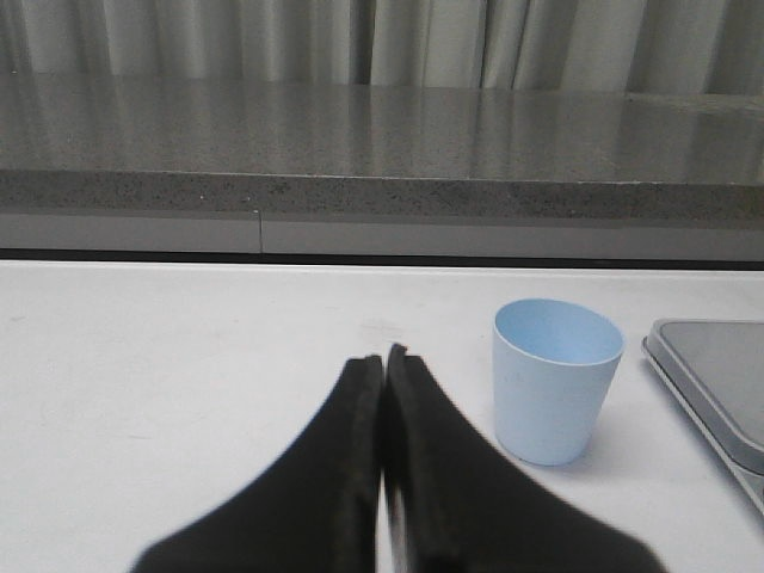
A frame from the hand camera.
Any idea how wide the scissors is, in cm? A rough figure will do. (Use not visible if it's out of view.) not visible
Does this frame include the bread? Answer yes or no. no
